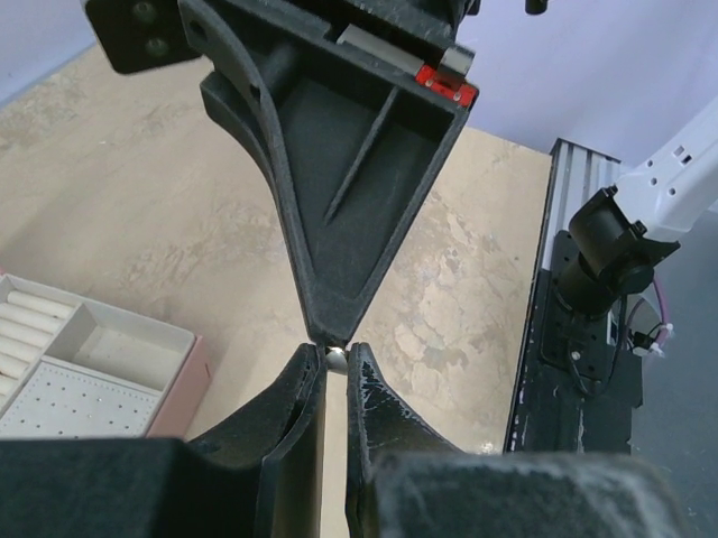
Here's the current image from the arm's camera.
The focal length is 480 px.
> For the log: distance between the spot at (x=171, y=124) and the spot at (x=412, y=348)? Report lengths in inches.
About 17.2 inches
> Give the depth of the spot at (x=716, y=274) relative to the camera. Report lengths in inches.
About 24.3 inches
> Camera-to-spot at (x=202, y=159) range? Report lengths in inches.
About 24.2 inches
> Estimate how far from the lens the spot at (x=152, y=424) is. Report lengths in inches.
About 13.3 inches
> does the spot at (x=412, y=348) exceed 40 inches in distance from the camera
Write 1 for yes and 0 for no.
0
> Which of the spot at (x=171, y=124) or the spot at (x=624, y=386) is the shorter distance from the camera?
The spot at (x=624, y=386)
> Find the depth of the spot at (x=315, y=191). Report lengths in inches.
About 5.8 inches
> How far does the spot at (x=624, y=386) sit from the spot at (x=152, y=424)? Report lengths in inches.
About 17.6 inches
